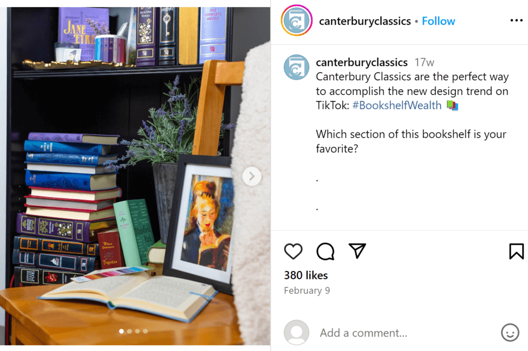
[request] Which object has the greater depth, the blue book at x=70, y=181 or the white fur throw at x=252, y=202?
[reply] the blue book
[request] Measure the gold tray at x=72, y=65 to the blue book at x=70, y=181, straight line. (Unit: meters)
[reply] 0.271 m
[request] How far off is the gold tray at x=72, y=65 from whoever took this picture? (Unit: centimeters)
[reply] 119.2 cm
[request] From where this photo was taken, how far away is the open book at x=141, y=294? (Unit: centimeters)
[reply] 81.0 cm
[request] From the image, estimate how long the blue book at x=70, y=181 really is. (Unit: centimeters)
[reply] 21.1 cm
